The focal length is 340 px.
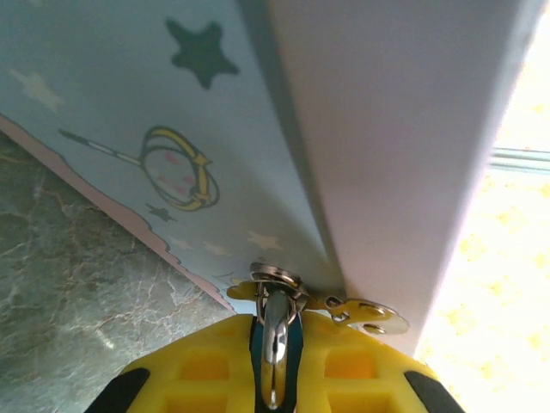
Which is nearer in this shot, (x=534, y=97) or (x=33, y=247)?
(x=33, y=247)

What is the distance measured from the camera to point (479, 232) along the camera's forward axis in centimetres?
66.5

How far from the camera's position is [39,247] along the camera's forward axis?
7.5cm

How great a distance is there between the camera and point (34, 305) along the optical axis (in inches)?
3.00

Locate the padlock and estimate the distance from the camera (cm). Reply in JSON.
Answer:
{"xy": [277, 348], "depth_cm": 6.3}

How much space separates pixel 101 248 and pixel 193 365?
0.042m

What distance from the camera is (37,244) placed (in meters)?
0.074

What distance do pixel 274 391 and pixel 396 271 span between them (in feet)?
0.103

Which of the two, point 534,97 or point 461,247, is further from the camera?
point 461,247

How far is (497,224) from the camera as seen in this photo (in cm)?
66.0

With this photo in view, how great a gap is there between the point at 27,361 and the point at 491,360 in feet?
2.288

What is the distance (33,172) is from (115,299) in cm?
4.3

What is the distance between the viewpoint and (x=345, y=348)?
7.0cm

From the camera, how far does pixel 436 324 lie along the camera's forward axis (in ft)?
2.044

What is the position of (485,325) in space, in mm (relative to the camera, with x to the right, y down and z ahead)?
(383, 211, 598)

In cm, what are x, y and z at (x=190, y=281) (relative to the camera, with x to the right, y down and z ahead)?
(-3.0, 2.8, 12.7)

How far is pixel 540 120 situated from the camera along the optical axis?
1.958 feet

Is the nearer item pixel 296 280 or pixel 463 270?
pixel 296 280
